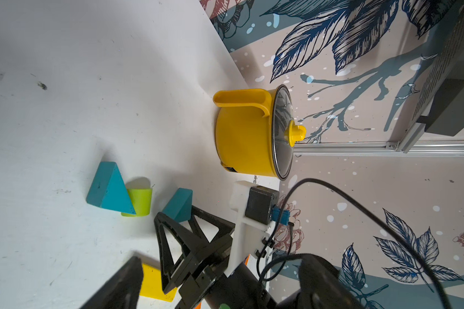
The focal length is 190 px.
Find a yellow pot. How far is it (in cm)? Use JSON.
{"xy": [255, 117], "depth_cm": 31.9}
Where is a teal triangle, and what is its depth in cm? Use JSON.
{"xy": [109, 196], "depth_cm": 17.7}
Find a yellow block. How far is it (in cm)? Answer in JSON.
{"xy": [151, 283], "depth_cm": 23.7}
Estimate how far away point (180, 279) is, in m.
0.192
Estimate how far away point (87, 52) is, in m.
0.186
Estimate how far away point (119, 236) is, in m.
0.215
